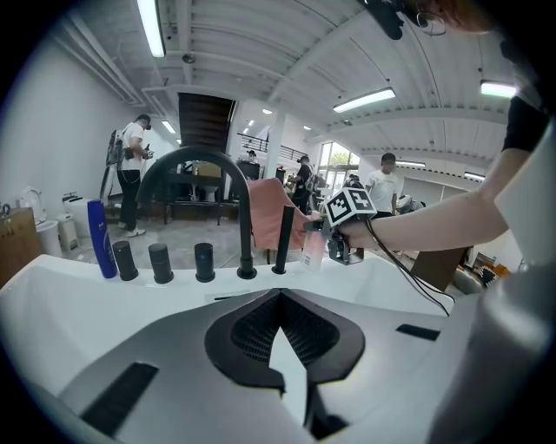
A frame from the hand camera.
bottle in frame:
yes
